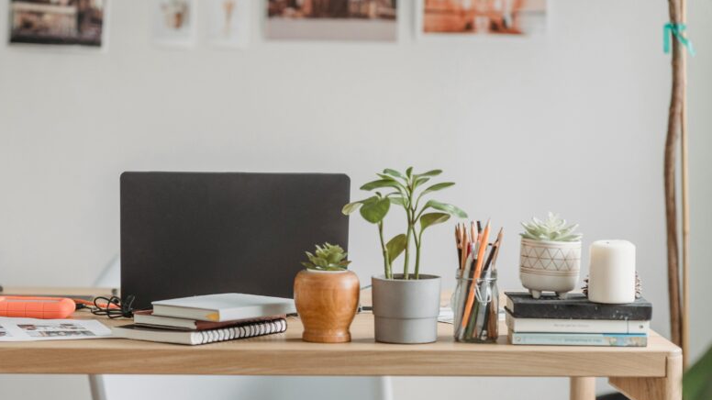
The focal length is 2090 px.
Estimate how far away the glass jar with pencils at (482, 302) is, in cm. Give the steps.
Opposite edges: (493, 270), (493, 343)
Real size ≈ 10.7 cm
Size in pixels = 343 - 270 = 73 px
Distance = focal length · real size / size in pixels = 2090 · 10.7 / 73 = 306.3 cm
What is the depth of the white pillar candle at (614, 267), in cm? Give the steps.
Opposite edges: (612, 239), (612, 304)
Real size ≈ 9.5 cm
Size in pixels = 304 - 239 = 65 px
Distance = focal length · real size / size in pixels = 2090 · 9.5 / 65 = 305.5 cm
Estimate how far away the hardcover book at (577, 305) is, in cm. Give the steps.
Opposite edges: (506, 304), (652, 309)
Real size ≈ 21.2 cm
Size in pixels = √((652 - 506)² + (309 - 304)²) = 146 px
Distance = focal length · real size / size in pixels = 2090 · 21.2 / 146 = 303.5 cm
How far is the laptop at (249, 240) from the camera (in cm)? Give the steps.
Opposite edges: (119, 240), (348, 240)
Real size ≈ 35.0 cm
Size in pixels = 348 - 119 = 229 px
Distance = focal length · real size / size in pixels = 2090 · 35.0 / 229 = 319.4 cm
